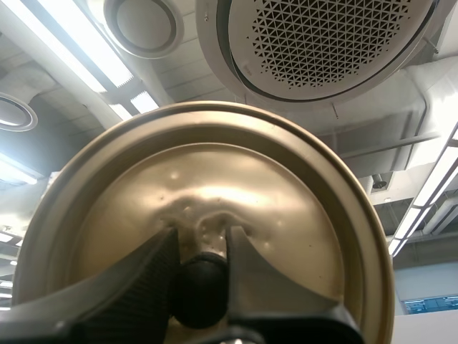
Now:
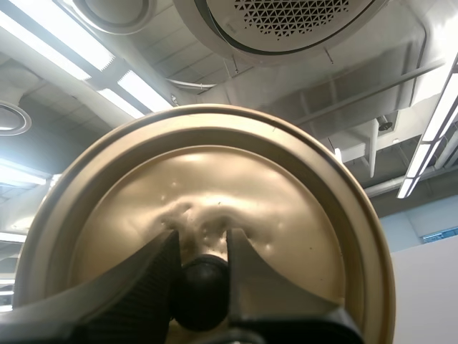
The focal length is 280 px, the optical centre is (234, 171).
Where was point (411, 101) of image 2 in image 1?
[406, 165]
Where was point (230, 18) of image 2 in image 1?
[248, 62]
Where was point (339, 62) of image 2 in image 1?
[343, 118]
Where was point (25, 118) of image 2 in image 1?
[32, 117]
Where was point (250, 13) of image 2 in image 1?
[268, 60]
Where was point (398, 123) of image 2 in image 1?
[392, 184]
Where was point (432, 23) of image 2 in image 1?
[433, 97]
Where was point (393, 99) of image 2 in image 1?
[390, 161]
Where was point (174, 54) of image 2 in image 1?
[189, 82]
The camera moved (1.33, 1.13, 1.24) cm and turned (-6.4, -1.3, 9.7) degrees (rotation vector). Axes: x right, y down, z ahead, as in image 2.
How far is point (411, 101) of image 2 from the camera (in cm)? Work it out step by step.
Match in image 1: (406, 165)
Lens distortion: small
With the camera's turn undone = (406, 165) rotated by (6.4, 1.3, -9.7) degrees = (411, 103)
Parallax in y = 103 - 101 = 2 px, too small to triangulate
Estimated depth ≈ 187.1 cm
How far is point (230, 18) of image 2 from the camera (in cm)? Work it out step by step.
Match in image 1: (248, 62)
Lens distortion: small
With the camera's turn undone = (248, 62) rotated by (6.4, 1.3, -9.7) degrees = (233, 23)
Parallax in y = 23 - 18 = 5 px, too small to triangulate
Estimated depth ≈ 103.4 cm
